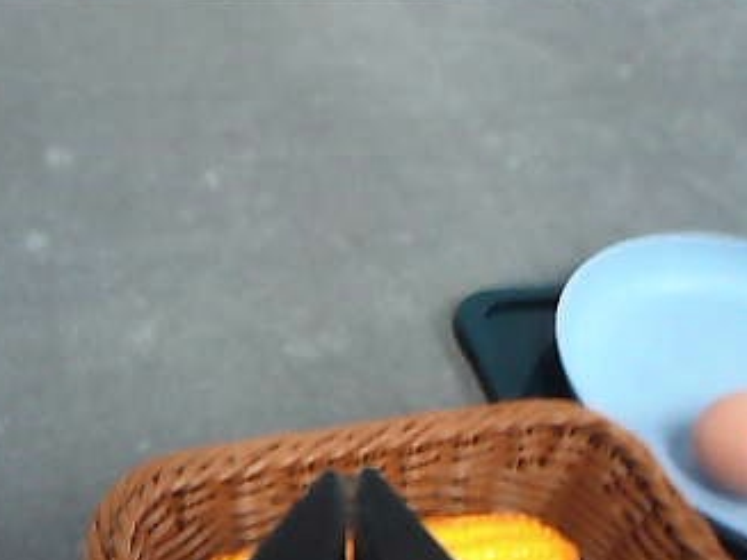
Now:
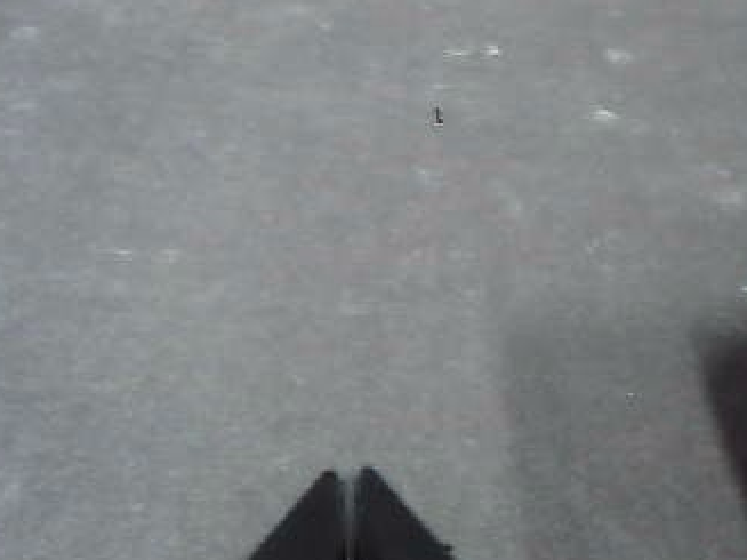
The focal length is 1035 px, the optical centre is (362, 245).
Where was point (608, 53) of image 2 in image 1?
[48, 154]
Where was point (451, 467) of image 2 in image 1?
out of view
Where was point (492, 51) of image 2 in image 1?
out of view
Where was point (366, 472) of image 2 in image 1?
out of view
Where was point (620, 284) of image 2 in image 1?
[24, 470]
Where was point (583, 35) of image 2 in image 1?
[25, 131]
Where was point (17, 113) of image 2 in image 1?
out of view
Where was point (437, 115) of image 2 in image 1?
out of view
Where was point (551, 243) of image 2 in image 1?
out of view
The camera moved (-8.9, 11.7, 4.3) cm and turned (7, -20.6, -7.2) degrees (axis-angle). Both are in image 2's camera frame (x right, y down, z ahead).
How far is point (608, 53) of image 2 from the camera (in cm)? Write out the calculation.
In image 1: (48, 154)
Lens distortion: small
Without the rotation = (48, 154) rotated by (-7, 20.6, 7.2) degrees = (435, 269)
Parallax in y = 269 - 53 = 216 px
Pixels from centre = 269 - 245 = 24 px
Depth = (focal length × move down - pixels from centre × move ahead) / parallax = (1035 × 11.7 - 24 × 4.3) / 216 = (12109.5 - 103.2) / 216 = 12006.3 / 216 = 55.6 cm
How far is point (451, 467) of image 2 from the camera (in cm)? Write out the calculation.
In image 1: out of view, so can't triangulate
Estimated depth ≈ 29.5 cm
